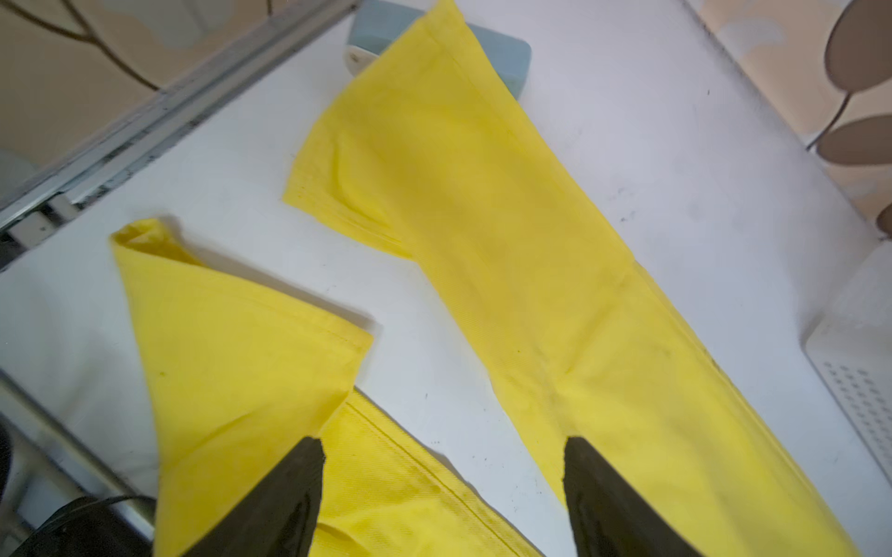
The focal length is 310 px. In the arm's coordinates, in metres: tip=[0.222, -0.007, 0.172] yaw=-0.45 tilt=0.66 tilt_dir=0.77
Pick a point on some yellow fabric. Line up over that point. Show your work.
Yellow fabric: at (429, 171)
Going straight down, the gripper lands at: (392, 374)
Error right in the picture: about 0.029 m
Error up in the picture: about 0.164 m
Picture right, in the arm's axes = (cos(yaw), sin(yaw)) = (cos(-0.45), sin(-0.45)) = (0.900, -0.435)
Picture up, in the arm's axes = (-sin(yaw), cos(yaw)) = (0.435, 0.900)
Move = error right * picture right + error up * picture up = 0.029 * (0.900, -0.435) + 0.164 * (0.435, 0.900) = (0.097, 0.135) m
Target = tip + move = (0.222, -0.007) + (0.097, 0.135) = (0.319, 0.128) m
Distance to move = sqrt(0.097^2 + 0.135^2) = 0.166 m
Already lined up (within 0.02 m)? 0.166 >= 0.02, so no
